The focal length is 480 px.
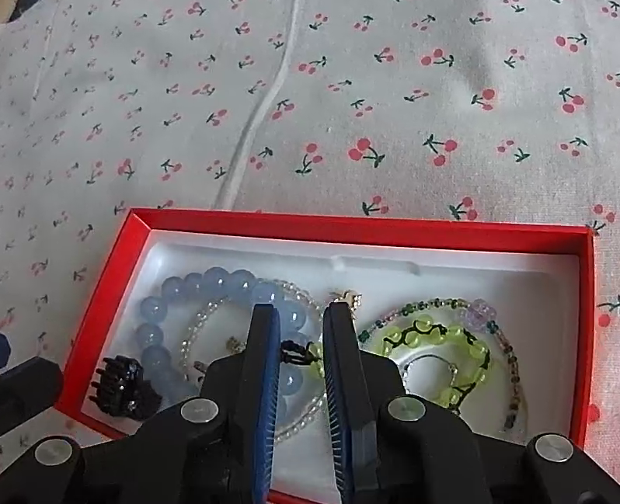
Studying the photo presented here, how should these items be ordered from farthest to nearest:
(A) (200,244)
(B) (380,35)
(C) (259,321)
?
(B) (380,35) → (A) (200,244) → (C) (259,321)

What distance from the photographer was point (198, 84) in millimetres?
308

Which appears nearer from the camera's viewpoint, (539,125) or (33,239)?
(539,125)

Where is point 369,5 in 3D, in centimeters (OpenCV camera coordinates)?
(3.8, -15.3, 26.9)

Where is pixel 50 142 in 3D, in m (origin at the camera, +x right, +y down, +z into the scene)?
(-0.209, -0.083, 0.338)

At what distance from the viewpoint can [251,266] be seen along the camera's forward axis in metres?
0.180

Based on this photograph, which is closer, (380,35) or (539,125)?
(539,125)

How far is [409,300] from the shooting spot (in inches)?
6.08

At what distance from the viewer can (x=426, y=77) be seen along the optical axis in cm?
23.6

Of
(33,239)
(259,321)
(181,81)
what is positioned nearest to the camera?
(259,321)

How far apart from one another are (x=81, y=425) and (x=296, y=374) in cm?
12.8

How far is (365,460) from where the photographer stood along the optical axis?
0.074 meters

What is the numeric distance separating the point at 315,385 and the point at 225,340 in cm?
4.1

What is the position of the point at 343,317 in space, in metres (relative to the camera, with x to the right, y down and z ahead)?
(0.008, 0.016, 0.115)

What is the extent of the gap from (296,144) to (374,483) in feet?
0.633

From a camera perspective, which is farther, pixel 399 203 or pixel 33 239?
pixel 33 239

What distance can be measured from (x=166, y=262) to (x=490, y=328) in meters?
0.129

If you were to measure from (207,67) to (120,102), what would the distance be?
0.078 meters

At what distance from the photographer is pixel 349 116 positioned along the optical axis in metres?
0.234

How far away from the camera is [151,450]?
2.77 inches

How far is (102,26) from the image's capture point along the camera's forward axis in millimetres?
370

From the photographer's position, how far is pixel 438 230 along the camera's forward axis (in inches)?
5.68

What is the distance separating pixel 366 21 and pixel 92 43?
10.22 inches
